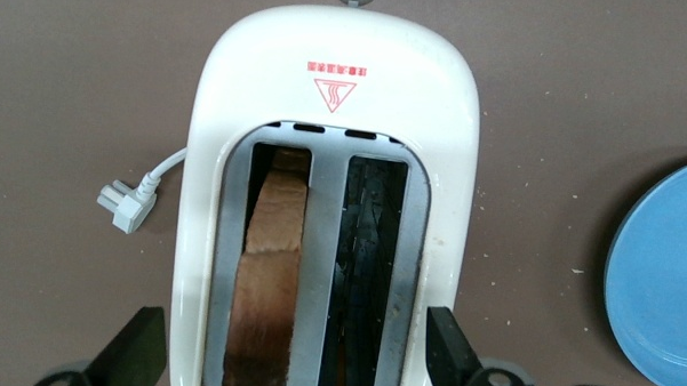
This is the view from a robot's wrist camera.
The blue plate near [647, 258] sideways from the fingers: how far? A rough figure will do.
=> My estimate is 0.26 m to the right.
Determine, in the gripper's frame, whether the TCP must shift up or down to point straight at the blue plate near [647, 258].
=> You'd move down.
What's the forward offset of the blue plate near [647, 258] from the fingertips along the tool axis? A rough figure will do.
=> Something like 0.18 m.
